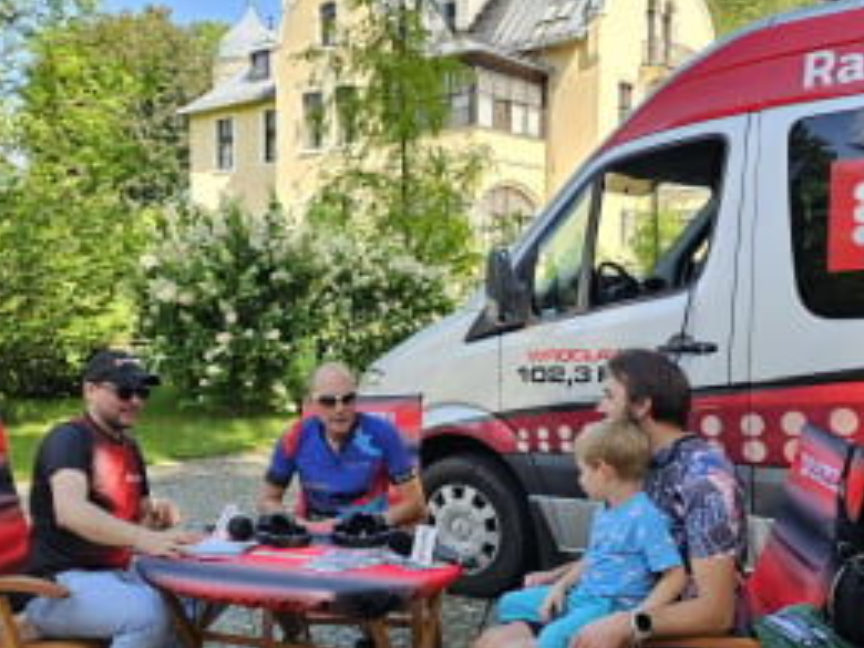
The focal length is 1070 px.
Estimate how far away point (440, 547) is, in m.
3.527
